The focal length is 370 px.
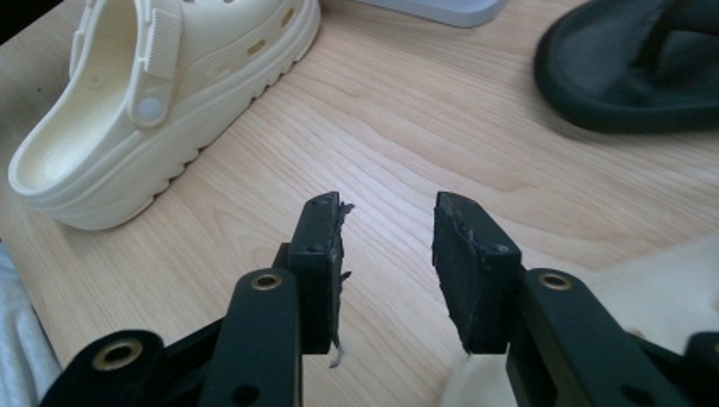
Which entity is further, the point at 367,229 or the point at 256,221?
the point at 256,221

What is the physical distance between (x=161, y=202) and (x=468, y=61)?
24.3cm

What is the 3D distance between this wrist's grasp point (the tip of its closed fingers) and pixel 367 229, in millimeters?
106

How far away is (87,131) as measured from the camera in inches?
10.57

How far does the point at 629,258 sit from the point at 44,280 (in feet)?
1.187

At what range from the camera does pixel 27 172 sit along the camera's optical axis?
9.63 inches

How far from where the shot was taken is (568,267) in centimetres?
18.2

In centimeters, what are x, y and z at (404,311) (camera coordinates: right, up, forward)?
(2.4, -5.6, 19.0)

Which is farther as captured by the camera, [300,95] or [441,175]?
[300,95]

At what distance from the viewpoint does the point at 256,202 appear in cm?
24.6

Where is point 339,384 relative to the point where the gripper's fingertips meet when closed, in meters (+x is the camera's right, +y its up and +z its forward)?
(-0.018, -0.082, 0.068)

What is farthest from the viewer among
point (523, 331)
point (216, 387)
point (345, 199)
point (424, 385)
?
point (345, 199)

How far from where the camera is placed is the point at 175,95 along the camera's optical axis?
24.5cm

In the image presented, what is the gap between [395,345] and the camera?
7.22 inches

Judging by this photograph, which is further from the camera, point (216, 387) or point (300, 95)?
point (300, 95)

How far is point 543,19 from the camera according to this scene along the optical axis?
0.874 ft

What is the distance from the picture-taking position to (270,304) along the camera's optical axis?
6.5 cm

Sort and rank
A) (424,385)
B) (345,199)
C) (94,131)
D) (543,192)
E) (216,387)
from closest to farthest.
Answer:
(216,387)
(424,385)
(543,192)
(345,199)
(94,131)

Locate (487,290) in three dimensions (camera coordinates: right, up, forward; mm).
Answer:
(26, -18, 75)

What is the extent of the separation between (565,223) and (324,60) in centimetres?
21.5

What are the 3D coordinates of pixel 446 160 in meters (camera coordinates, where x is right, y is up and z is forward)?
(0.054, 0.026, 0.228)

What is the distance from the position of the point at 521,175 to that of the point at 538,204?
2.0 centimetres

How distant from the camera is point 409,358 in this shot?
0.587 feet

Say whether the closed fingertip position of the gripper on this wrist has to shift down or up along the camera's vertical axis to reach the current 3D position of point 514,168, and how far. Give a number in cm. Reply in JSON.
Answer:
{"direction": "up", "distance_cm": 2.7}

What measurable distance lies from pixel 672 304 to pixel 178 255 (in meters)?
0.270

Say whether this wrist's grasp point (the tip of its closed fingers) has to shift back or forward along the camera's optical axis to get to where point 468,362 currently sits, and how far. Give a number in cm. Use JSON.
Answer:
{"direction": "forward", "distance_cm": 6.0}
